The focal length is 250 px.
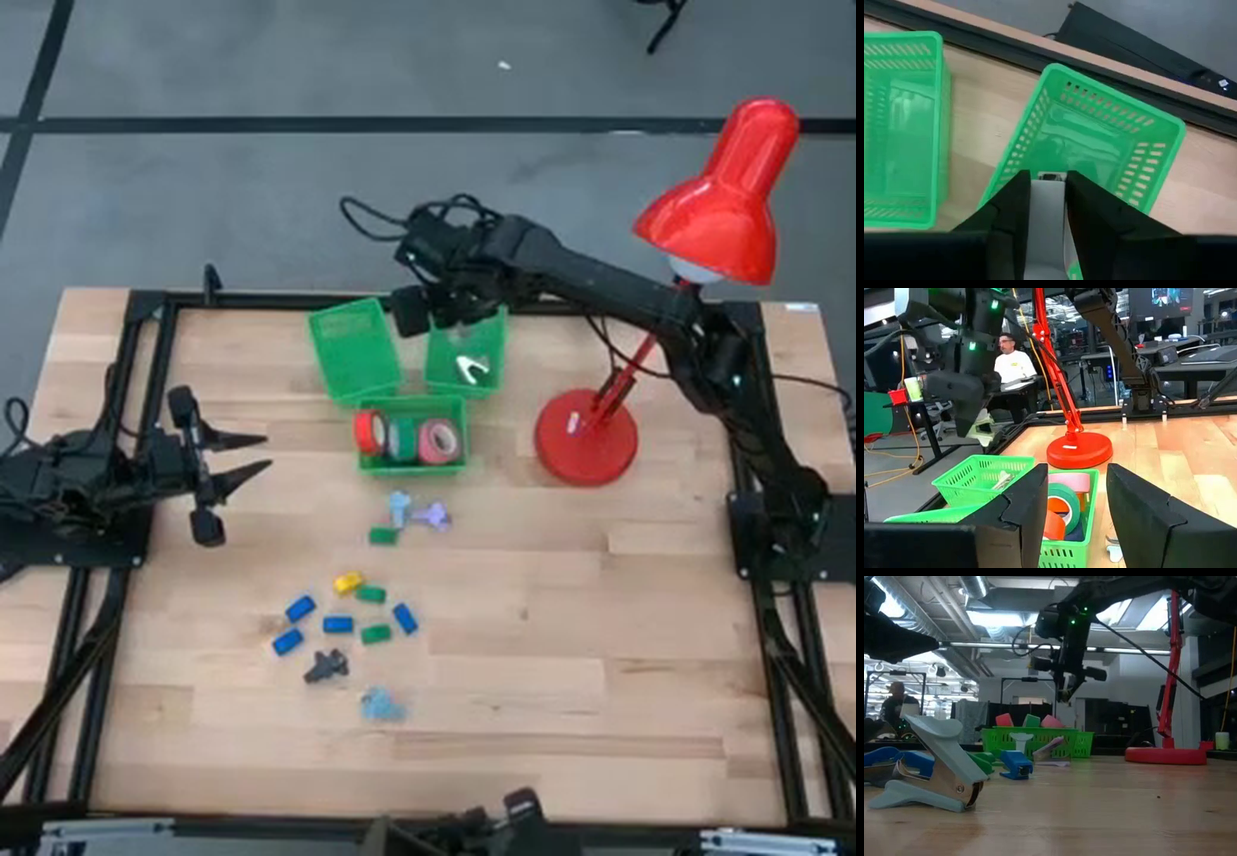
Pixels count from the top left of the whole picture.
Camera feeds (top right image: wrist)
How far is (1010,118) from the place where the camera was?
0.799ft

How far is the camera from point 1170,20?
0.90 m

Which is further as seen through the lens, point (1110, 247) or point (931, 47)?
point (931, 47)

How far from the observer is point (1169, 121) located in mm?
201

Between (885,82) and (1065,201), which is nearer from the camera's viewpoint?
(1065,201)

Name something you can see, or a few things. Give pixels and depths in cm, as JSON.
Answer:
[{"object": "pale stapler remover", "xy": [1045, 221], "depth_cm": 9.1}, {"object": "green basket", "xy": [1105, 148], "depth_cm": 24.7}]

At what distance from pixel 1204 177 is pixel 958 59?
0.861 ft

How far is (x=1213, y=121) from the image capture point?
23.7 cm

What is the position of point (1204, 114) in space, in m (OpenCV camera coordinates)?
(0.137, -0.022, 0.237)

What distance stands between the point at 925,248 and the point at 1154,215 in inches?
9.78

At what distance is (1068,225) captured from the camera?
0.314 feet

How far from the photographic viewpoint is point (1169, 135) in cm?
21.1

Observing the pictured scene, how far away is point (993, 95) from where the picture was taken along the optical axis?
0.801ft

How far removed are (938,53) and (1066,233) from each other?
166 mm

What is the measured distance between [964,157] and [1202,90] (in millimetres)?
234

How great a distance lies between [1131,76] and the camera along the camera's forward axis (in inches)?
9.35

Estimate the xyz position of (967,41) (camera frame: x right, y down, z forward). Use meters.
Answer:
(-0.079, -0.094, 0.234)

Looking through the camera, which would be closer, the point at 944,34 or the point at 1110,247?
the point at 1110,247
